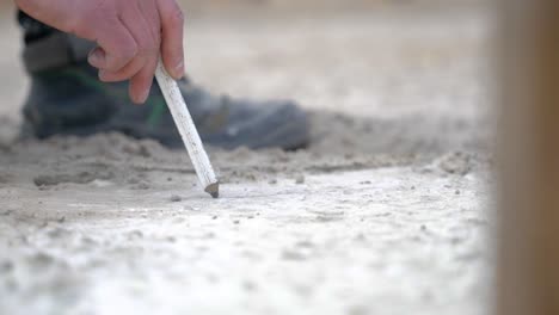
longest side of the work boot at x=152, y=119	0.9 ft
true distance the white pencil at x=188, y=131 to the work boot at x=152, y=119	1.0 ft
